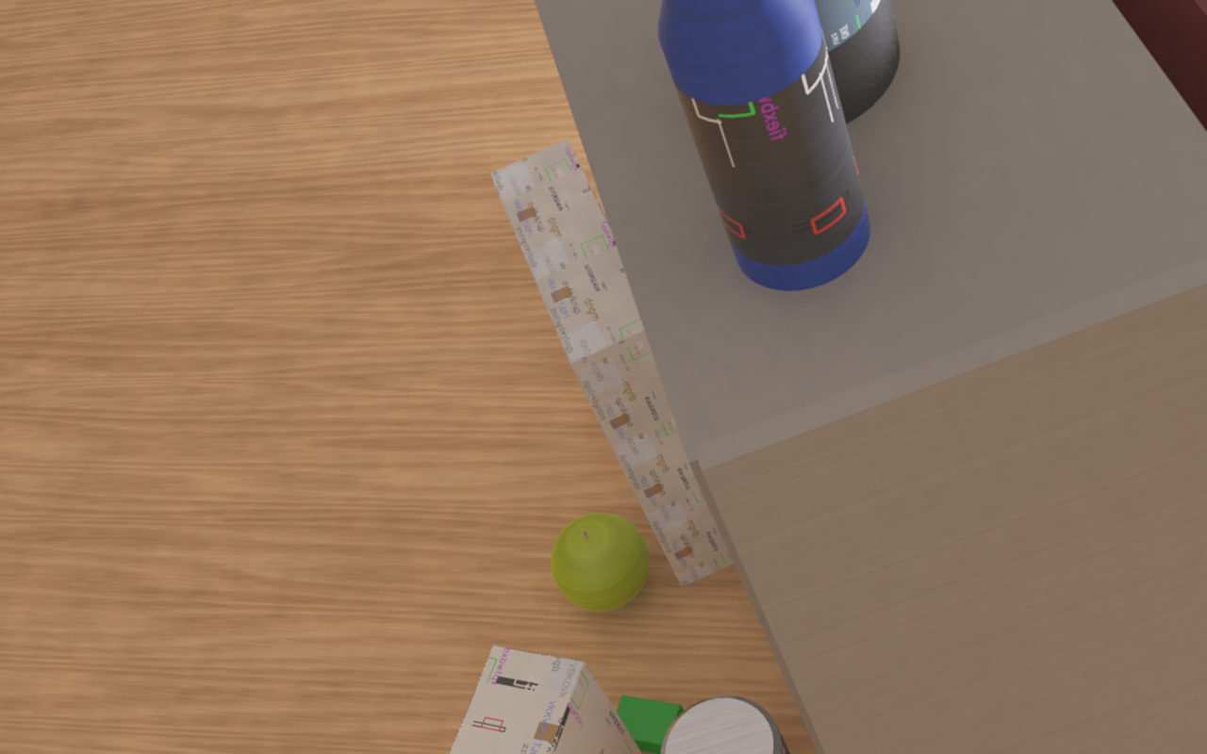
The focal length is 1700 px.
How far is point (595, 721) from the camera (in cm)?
103.1
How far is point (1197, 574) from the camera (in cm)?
73.6
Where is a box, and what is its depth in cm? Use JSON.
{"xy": [609, 348], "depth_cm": 101.9}
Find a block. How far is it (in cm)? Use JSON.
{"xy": [648, 720], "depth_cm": 114.0}
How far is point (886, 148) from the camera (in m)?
0.675
